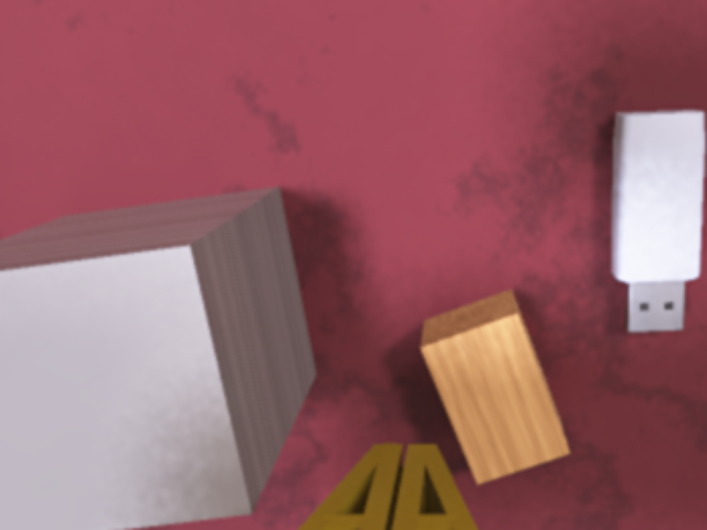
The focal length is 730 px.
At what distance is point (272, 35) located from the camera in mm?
154

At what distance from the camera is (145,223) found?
0.140m

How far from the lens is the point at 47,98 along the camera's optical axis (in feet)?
0.540

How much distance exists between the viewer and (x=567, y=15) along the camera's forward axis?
0.475 ft

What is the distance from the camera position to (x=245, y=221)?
13.7cm

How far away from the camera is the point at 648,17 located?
0.142 metres

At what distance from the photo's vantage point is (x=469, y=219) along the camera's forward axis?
158 mm

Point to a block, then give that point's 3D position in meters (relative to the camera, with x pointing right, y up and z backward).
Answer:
[494,388], at (0.029, -0.025, -0.150)

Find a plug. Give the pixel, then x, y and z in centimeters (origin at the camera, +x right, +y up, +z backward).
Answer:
[657,213], at (6.2, 1.1, -14.4)

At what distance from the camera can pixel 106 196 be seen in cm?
16.8
